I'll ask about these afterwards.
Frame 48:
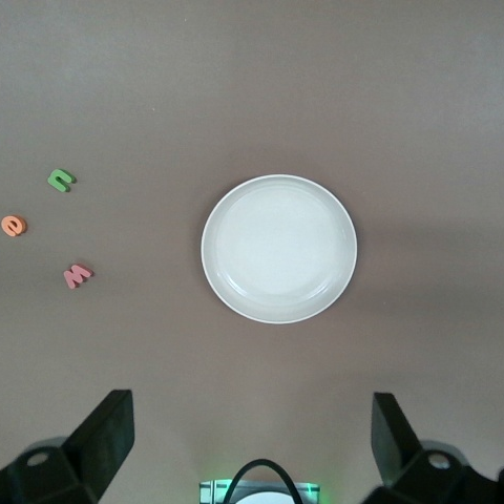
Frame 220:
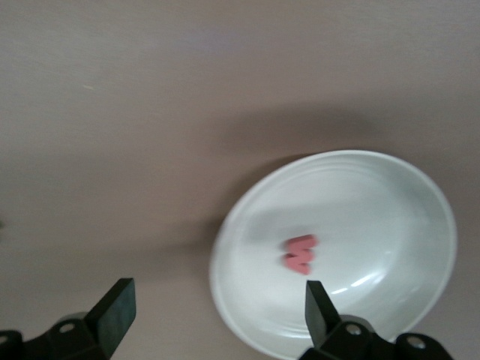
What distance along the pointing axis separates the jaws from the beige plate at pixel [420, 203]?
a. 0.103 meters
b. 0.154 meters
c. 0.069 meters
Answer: c
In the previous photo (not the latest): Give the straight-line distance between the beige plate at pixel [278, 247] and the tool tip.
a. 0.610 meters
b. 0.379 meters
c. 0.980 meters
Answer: b
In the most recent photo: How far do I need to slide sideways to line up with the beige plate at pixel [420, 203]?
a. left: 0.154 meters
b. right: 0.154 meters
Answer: b
